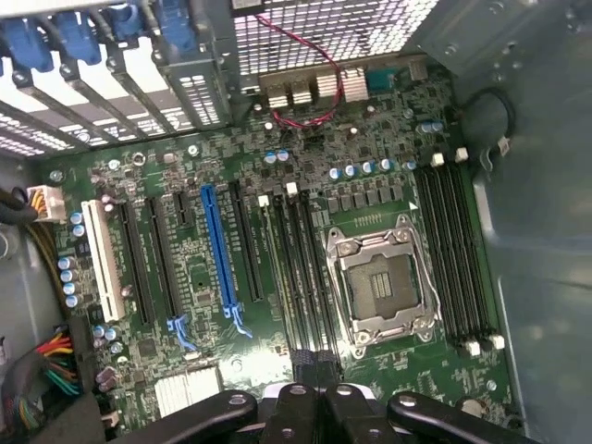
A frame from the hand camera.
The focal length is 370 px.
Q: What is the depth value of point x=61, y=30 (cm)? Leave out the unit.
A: 14.9
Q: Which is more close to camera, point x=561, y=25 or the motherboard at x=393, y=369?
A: point x=561, y=25
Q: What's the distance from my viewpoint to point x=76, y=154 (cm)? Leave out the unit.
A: 26.7
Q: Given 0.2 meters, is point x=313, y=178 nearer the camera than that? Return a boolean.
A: False
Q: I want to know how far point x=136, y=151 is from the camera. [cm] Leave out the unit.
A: 27.2
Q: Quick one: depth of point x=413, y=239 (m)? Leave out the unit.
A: 0.287
